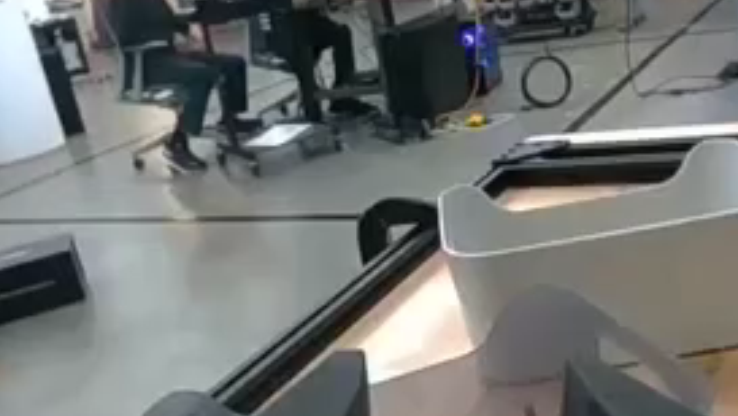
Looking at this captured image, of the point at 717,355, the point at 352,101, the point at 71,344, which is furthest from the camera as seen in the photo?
the point at 352,101

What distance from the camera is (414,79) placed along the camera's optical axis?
4.113m

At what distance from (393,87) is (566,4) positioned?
1.163 m

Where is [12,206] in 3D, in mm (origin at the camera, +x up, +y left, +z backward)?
(5, 1676, -4143)

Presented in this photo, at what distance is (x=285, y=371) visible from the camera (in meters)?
0.480

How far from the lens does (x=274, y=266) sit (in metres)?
2.857

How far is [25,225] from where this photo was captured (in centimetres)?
389.6

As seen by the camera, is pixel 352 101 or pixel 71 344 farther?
pixel 352 101

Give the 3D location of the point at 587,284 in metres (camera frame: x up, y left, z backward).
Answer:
(-0.035, -0.100, -0.398)

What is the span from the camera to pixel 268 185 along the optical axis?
3651mm

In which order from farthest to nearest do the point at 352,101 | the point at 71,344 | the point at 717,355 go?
the point at 352,101, the point at 71,344, the point at 717,355

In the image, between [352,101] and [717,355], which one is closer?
[717,355]

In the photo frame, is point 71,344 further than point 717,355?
Yes

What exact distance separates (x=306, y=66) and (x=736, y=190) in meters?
3.851

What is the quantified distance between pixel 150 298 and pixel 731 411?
2686 millimetres

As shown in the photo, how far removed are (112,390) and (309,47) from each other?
2.313m

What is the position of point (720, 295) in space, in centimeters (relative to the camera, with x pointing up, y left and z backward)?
(-4.0, -16.2, -39.8)

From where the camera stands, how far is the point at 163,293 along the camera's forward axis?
2.895 metres

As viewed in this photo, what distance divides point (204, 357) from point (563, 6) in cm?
310.7

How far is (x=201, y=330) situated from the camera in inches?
100.41

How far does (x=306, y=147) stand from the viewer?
4132 mm

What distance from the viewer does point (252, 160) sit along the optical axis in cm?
408.5

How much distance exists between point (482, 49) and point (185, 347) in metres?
2.419
